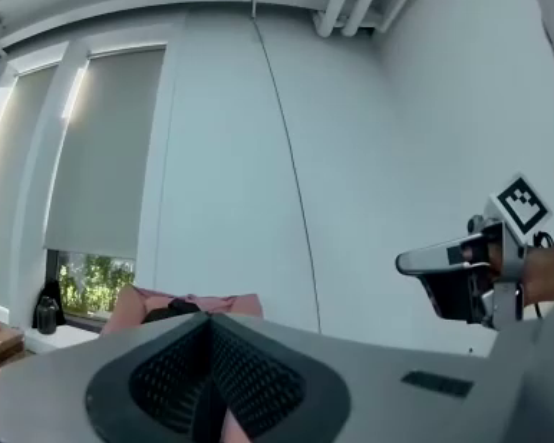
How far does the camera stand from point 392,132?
1.35 m

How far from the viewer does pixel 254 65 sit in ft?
3.88

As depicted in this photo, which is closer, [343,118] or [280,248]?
[280,248]

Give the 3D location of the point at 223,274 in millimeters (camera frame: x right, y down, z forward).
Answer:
(-246, 257, 999)

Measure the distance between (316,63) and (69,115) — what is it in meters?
1.85

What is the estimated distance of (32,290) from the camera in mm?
789

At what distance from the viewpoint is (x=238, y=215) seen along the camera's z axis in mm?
1045

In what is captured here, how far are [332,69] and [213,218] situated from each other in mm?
1267

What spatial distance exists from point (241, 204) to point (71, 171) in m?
1.20

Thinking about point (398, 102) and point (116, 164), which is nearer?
point (116, 164)

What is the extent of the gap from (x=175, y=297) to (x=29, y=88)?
7.596ft

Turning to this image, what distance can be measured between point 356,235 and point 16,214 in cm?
202.4

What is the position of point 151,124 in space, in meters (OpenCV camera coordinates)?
(-0.789, -0.649, 1.159)

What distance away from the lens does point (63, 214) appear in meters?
0.95

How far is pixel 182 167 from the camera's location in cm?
100.5

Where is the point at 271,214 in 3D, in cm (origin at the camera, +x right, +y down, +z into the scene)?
(-2.3, -3.5, 108.5)

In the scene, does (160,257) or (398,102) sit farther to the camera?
(398,102)

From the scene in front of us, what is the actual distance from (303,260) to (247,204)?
388 mm

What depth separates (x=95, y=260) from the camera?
1148mm

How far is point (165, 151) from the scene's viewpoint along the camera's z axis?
3.224 feet

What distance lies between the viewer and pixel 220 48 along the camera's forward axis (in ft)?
3.77
